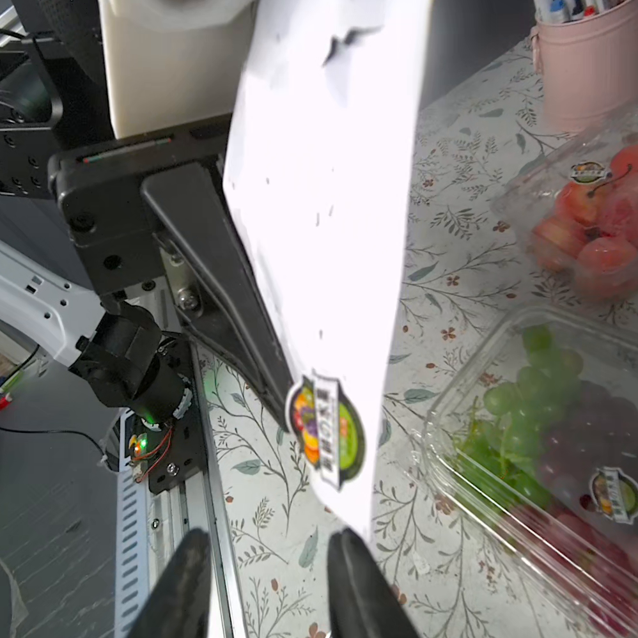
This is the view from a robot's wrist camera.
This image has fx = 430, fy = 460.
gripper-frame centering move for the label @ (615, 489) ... 6.3 in right and 2.9 in down
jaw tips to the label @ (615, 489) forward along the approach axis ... 3.3 in
